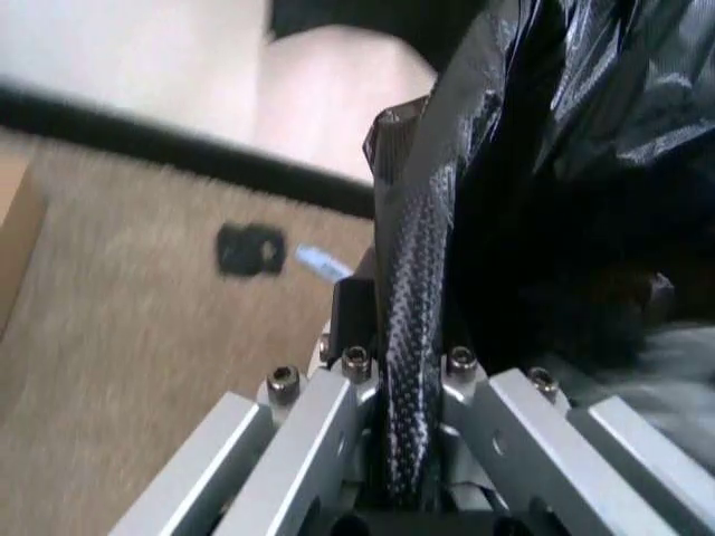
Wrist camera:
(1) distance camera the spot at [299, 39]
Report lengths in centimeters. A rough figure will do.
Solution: 39 cm.
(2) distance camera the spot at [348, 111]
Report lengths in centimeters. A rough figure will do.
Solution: 45 cm.
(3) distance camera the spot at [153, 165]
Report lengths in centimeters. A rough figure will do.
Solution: 47 cm.
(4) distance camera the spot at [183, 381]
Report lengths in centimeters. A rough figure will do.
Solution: 37 cm.
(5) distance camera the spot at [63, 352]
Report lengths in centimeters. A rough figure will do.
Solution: 34 cm.
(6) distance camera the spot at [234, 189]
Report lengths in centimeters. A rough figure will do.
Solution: 50 cm.
